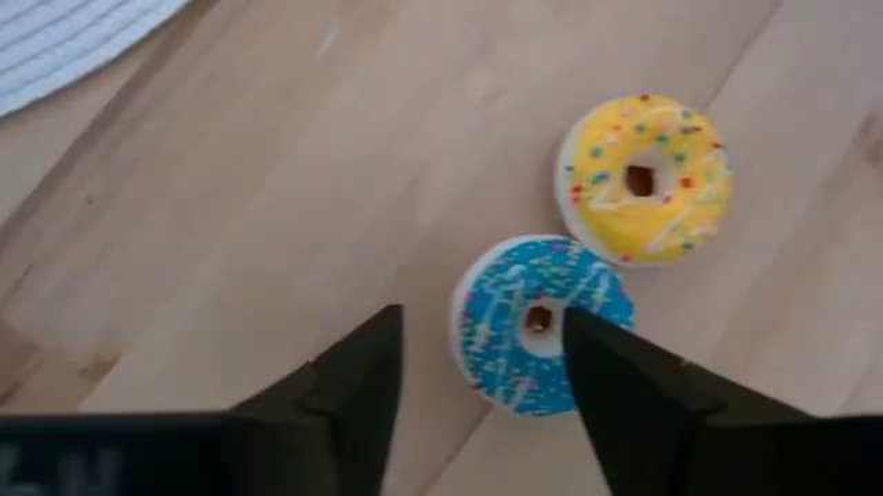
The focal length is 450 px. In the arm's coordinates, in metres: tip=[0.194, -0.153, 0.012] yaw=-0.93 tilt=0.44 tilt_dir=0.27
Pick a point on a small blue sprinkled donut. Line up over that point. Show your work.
Small blue sprinkled donut: at (538, 274)
Going straight down, the gripper lands at: (485, 329)
Gap right in the picture ≈ 0.012 m
Gap up in the picture ≈ 0.014 m
Picture right, in the arm's axes = (cos(yaw), sin(yaw)) = (cos(-0.93), sin(-0.93)) = (0.598, -0.802)
Picture up, in the arm's axes = (-sin(yaw), cos(yaw)) = (0.802, 0.598)
Move = gap right * picture right + gap up * picture up = 0.012 * (0.598, -0.802) + 0.014 * (0.802, 0.598) = (0.018, -0.001) m
Goal = tip + move = (0.194, -0.153) + (0.018, -0.001) = (0.212, -0.154) m
Length of the move = sqrt(0.018^2 + (-0.001)^2) = 0.018 m
Lined up before the move (within 0.02 m)? 0.018 < 0.02, so yes
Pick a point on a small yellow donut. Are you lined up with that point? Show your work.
Small yellow donut: at (642, 171)
Going straight down, the gripper lands at: (485, 329)
Gap right in the picture ≈ 0.047 m
Gap up in the picture ≈ 0.043 m
Picture right, in the arm's axes = (cos(yaw), sin(yaw)) = (cos(-0.93), sin(-0.93)) = (0.598, -0.802)
Picture up, in the arm's axes = (-sin(yaw), cos(yaw)) = (0.802, 0.598)
Move = gap right * picture right + gap up * picture up = 0.047 * (0.598, -0.802) + 0.043 * (0.802, 0.598) = (0.063, -0.012) m
Goal = tip + move = (0.194, -0.153) + (0.063, -0.012) = (0.257, -0.165) m
Length of the move = sqrt(0.063^2 + (-0.012)^2) = 0.064 m
Lined up (within 0.02 m)? 0.064 >= 0.02, so no
